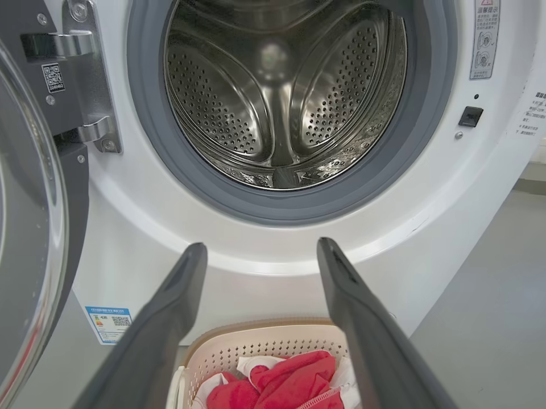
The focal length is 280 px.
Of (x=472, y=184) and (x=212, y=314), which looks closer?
(x=472, y=184)

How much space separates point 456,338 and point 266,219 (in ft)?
1.69

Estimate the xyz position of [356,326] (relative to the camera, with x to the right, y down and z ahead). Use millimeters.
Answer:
(21, 31, 71)

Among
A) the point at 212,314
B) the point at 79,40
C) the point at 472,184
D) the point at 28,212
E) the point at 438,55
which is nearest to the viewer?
the point at 28,212

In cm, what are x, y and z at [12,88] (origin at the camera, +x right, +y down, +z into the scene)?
(-10.7, -4.8, 10.7)

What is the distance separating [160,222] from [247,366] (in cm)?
23.7

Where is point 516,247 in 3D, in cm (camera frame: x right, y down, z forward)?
(76.2, 13.7, 86.1)

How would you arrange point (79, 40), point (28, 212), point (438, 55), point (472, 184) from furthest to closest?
point (472, 184), point (438, 55), point (79, 40), point (28, 212)

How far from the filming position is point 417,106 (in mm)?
297

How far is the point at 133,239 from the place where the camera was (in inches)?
12.88

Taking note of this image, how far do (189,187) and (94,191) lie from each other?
9.8 cm

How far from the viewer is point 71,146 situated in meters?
0.23

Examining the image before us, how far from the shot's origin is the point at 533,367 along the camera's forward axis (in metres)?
0.53

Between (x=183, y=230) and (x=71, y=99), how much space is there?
0.19 m

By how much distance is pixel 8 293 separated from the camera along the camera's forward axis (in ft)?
0.53

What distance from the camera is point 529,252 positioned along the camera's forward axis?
2.785 feet

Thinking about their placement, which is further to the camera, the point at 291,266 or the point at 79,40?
the point at 291,266

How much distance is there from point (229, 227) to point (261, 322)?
0.518 ft

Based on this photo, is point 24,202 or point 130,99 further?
point 130,99

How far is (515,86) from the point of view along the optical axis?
273 mm

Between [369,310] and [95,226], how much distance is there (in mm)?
331

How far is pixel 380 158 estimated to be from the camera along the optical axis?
0.34 meters

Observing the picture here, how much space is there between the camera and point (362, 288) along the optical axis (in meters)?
0.08
